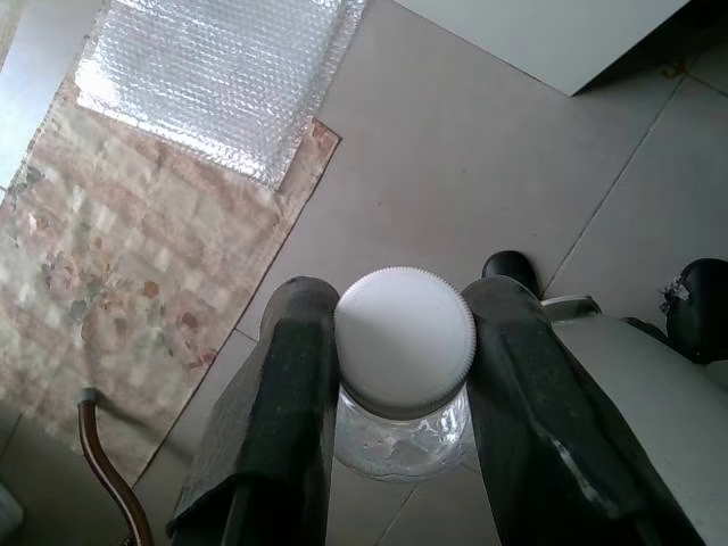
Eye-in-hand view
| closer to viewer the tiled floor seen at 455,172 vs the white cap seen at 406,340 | the white cap |
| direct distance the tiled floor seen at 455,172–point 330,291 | 545 millimeters |
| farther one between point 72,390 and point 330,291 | point 72,390 |
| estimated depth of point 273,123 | 613 millimeters |
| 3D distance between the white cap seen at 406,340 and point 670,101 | 648 millimeters |
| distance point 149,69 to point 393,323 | 678 millimeters |
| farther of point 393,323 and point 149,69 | point 149,69 |
